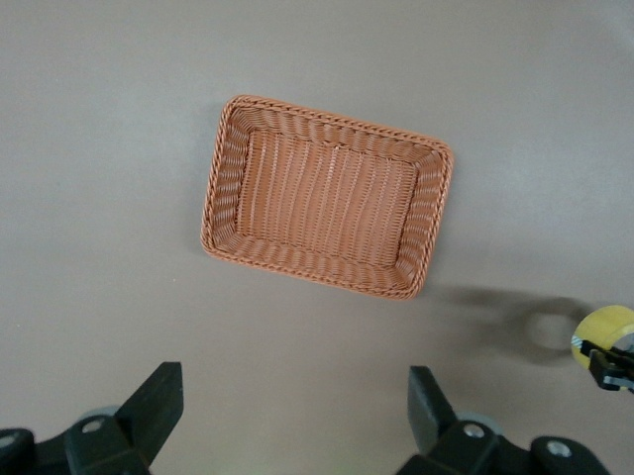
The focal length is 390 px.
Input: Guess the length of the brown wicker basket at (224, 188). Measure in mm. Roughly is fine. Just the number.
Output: 343
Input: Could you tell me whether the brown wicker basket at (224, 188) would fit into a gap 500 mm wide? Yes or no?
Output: Yes
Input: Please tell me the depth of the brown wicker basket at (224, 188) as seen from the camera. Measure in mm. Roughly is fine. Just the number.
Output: 584
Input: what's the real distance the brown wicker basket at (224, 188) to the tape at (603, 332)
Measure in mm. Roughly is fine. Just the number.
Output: 559
